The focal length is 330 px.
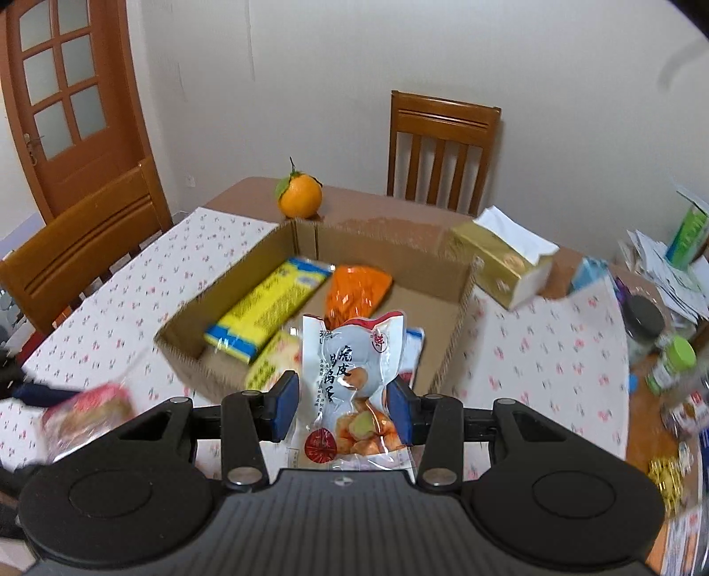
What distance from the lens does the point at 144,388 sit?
32.8 cm

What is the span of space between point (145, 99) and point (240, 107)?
0.754 meters

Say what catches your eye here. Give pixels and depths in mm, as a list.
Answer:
- orange fruit [300, 195]: 535 mm
- gold tissue box [496, 266]: 390 mm

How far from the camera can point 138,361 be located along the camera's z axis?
354 mm

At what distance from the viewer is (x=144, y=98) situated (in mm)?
1416

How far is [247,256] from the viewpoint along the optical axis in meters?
0.378

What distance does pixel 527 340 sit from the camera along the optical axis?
1.201 feet

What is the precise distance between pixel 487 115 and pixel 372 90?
44.0 cm

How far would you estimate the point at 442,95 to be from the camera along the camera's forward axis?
3.122 feet

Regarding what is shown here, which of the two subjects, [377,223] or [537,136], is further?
[537,136]

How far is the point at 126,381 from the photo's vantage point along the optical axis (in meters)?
0.334

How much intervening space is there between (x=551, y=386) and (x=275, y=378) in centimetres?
30.5

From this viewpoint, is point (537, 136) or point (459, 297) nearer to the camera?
point (459, 297)

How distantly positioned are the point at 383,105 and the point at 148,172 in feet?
2.948

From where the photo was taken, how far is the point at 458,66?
2.803ft

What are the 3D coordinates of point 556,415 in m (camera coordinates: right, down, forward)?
(0.233, 0.122, 0.290)

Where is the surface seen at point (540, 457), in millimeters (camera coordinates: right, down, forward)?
(43, 33, 57)

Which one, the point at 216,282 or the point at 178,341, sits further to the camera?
the point at 216,282
